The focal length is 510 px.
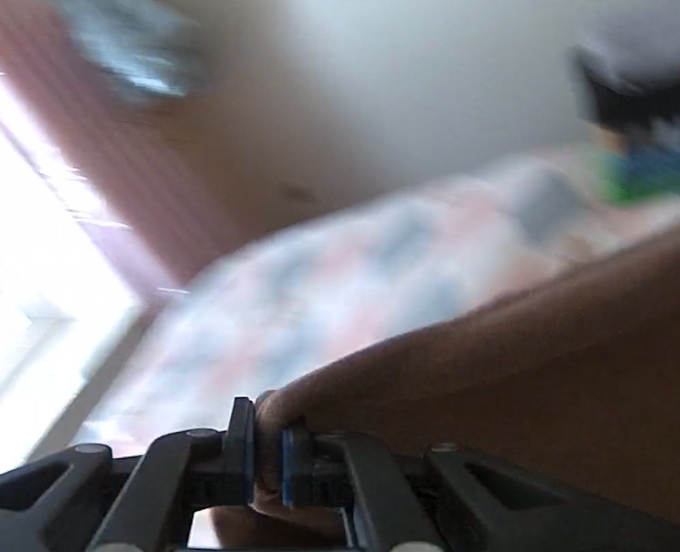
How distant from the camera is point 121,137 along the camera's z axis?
5.678 feet

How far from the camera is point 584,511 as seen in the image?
69 mm

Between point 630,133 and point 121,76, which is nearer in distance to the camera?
point 630,133

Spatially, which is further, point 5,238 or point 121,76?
point 5,238

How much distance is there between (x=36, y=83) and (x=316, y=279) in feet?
4.471

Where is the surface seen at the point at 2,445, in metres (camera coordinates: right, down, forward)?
(-1.238, 0.636, 1.524)

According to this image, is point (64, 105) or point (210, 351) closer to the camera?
point (210, 351)

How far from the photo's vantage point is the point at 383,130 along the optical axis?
2.011 meters

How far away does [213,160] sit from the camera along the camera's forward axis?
6.772 ft

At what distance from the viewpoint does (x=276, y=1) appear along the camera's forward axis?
69.54 inches

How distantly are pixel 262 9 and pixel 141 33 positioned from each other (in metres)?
0.502

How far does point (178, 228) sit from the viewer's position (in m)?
1.819

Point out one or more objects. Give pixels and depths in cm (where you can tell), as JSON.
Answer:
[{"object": "garment", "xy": [586, 370]}, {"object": "bed", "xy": [346, 287], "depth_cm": 90.6}]

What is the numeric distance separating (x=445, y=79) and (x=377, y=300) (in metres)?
1.257

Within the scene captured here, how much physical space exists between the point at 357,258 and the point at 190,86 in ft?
4.178

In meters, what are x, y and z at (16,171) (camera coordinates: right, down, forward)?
(-1.369, -0.463, 1.846)

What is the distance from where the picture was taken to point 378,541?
6.5cm

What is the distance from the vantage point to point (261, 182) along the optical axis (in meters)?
2.411
